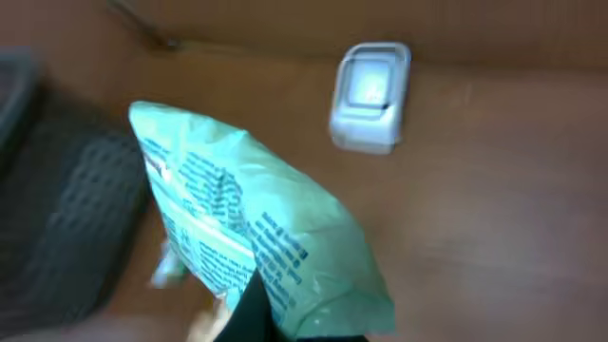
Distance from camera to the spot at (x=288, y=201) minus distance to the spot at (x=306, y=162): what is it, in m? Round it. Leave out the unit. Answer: -0.43
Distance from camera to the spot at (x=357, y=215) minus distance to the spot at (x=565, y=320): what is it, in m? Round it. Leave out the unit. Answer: 0.12
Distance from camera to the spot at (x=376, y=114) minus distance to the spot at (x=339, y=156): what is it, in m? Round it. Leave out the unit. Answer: -0.07
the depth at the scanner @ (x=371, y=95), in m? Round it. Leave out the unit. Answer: 0.42
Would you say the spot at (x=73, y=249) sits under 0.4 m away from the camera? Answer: No
